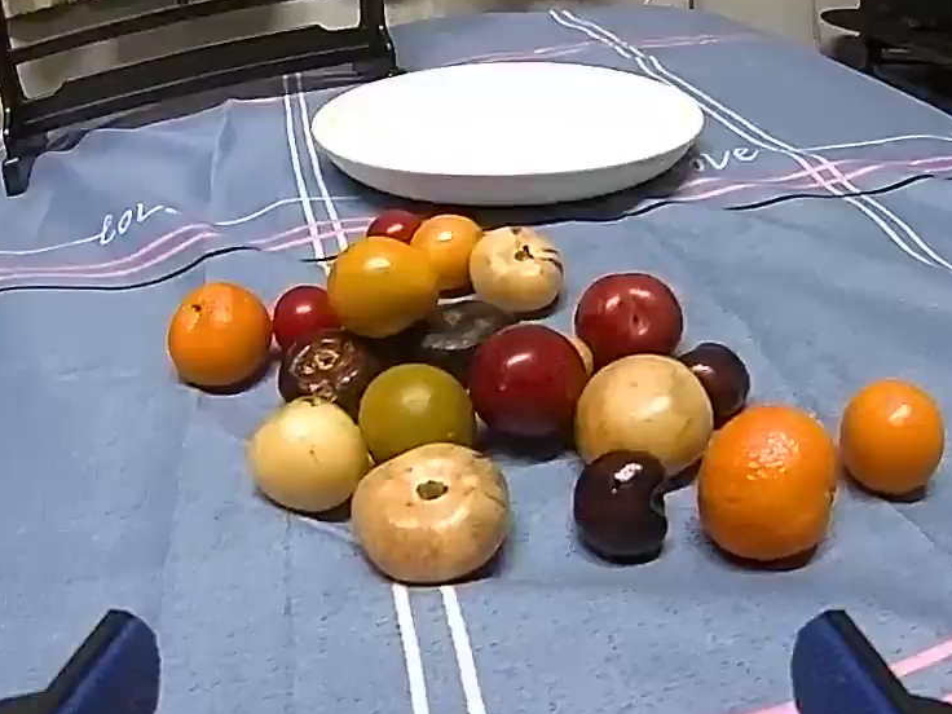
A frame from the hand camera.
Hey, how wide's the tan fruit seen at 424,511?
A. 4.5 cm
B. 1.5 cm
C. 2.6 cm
A
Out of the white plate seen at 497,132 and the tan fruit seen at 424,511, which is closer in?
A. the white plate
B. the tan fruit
B
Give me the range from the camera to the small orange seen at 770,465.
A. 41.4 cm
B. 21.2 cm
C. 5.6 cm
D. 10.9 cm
B
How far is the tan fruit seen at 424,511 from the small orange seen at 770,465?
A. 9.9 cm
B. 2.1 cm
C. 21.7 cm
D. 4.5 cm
A
